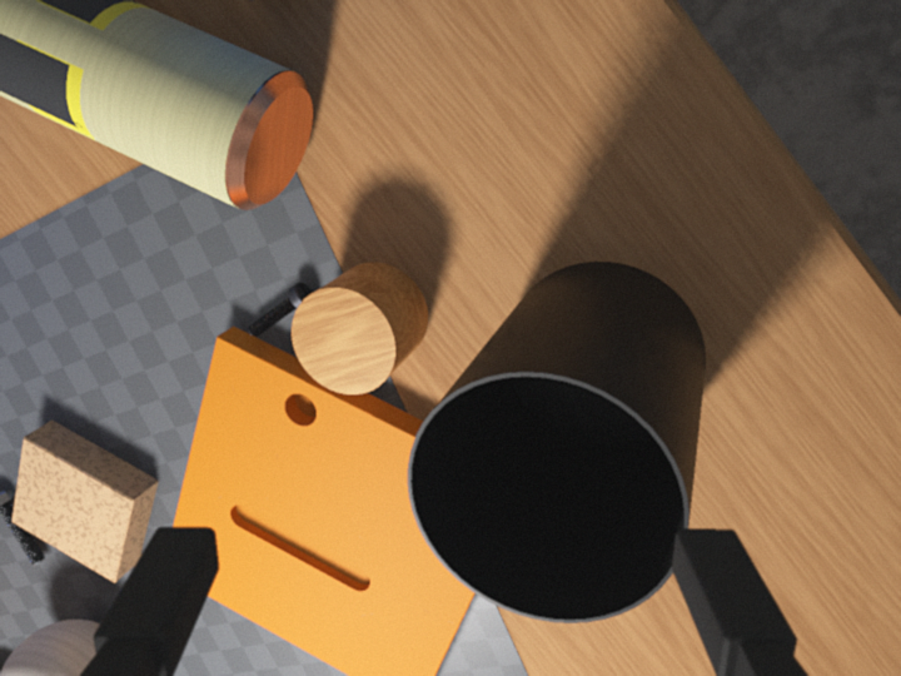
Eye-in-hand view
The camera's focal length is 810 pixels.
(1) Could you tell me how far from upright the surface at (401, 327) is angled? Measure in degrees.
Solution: 0
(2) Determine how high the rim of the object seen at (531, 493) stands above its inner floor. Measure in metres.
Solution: 0.104
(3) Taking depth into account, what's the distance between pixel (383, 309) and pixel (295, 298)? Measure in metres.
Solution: 0.054
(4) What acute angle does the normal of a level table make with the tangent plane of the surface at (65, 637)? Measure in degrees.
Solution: 2
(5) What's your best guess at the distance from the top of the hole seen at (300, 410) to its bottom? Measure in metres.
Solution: 0.009
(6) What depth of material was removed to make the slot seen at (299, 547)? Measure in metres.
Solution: 0.005
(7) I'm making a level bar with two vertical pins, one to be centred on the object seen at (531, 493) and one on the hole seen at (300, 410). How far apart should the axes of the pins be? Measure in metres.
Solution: 0.130
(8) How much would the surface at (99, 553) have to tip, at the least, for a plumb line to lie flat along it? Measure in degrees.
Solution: 90
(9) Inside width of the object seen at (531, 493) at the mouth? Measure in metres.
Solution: 0.075
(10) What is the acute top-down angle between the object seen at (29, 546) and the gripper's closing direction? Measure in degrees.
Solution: 63
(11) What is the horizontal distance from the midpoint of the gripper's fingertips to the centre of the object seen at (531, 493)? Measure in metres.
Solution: 0.054
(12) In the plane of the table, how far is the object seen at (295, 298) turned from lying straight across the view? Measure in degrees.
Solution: 37
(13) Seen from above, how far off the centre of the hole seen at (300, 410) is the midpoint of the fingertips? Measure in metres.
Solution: 0.159
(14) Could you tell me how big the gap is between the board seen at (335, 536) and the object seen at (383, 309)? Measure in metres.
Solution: 0.017
